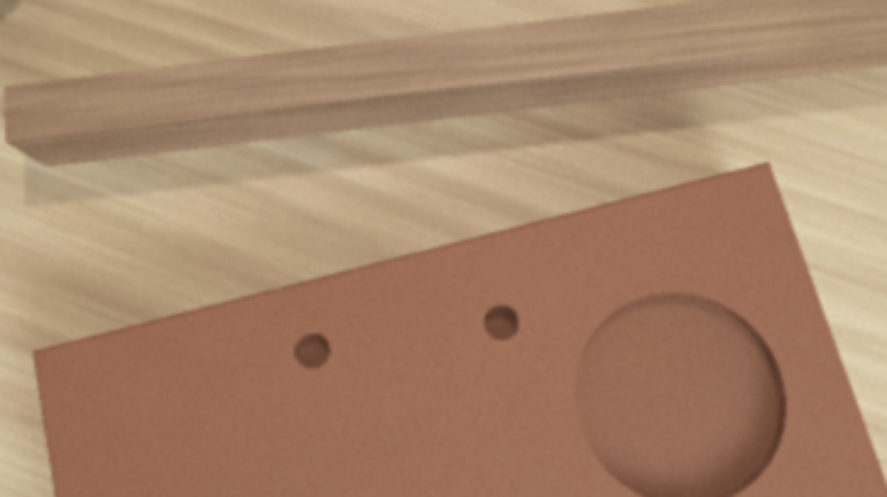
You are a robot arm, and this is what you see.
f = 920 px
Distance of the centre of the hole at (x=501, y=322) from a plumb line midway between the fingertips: 0.035 m
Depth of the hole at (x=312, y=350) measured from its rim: 0.003 m
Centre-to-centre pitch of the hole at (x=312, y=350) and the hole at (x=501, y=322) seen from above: 0.028 m
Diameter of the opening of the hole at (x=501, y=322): 0.005 m
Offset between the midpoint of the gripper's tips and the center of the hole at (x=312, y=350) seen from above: 0.036 m
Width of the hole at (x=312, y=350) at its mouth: 0.005 m
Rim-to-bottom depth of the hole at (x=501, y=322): 0.004 m
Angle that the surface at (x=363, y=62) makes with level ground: 0 degrees
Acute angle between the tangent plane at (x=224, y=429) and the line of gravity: 90 degrees
